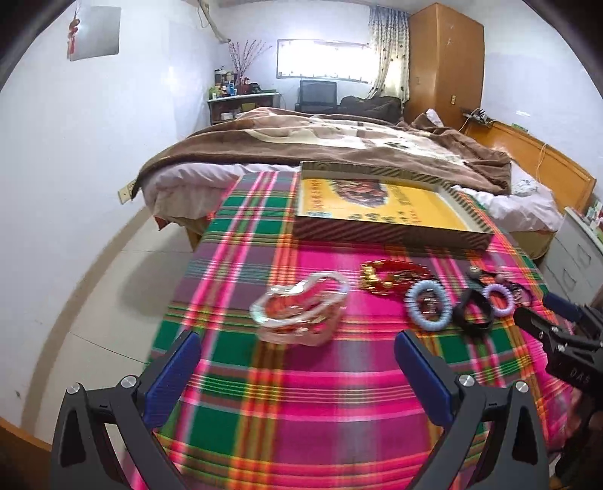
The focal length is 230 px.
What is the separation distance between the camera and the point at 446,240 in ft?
0.949

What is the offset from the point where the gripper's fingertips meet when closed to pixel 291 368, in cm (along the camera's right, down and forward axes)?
(-0.6, 4.9, 4.4)

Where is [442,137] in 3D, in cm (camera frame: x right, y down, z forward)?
(106.7, -94.3, 128.8)

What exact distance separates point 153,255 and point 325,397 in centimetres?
120.4

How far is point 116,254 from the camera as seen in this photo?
3.455ft

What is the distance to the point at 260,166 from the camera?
24.37 inches

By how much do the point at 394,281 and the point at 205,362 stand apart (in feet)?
0.667

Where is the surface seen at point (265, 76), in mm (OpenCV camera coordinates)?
(-396, -2179, 2027)

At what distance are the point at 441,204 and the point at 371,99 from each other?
94.66 inches

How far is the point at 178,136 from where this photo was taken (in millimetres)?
1551

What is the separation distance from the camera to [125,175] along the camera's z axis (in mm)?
1052

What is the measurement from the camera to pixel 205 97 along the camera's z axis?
71.03 inches

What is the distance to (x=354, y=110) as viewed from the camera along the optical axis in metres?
1.979

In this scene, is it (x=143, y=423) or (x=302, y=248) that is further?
(x=302, y=248)

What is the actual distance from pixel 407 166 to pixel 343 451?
2.798ft

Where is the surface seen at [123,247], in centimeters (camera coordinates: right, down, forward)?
(-106.4, -9.7, 110.4)

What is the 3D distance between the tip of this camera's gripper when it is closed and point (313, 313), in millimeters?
38

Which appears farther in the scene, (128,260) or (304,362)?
(128,260)

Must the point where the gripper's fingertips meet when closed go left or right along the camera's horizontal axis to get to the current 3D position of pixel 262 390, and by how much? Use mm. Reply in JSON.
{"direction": "left", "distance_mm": 28}

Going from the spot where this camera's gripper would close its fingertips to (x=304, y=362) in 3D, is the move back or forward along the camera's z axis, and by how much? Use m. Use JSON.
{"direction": "forward", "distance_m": 0.049}

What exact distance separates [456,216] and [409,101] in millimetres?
2542

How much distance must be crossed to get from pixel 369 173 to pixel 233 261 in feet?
1.150

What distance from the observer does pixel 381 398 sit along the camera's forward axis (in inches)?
5.99

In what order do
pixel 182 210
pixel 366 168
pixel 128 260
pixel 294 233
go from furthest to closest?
pixel 128 260 > pixel 182 210 > pixel 366 168 > pixel 294 233

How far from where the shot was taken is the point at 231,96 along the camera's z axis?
1947mm

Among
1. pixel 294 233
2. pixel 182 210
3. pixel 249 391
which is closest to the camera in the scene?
pixel 249 391

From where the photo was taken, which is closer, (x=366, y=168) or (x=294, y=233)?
(x=294, y=233)
